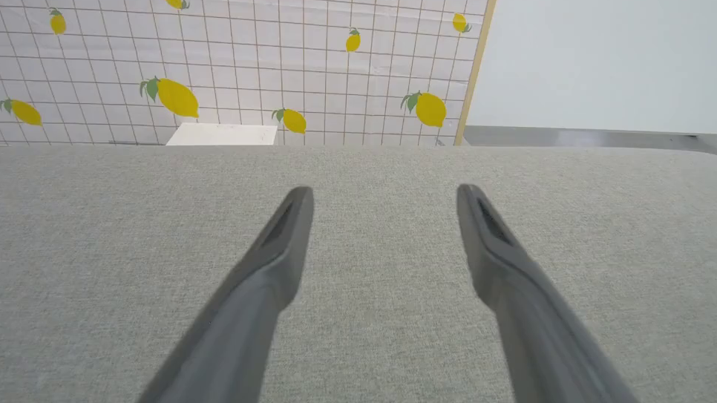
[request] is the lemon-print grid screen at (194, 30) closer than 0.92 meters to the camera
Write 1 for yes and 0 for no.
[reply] 1
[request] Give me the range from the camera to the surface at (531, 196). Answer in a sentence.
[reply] By my estimate, the surface at (531, 196) is 0.325 meters from the camera.
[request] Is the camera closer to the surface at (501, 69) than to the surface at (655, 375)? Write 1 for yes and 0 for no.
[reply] 0
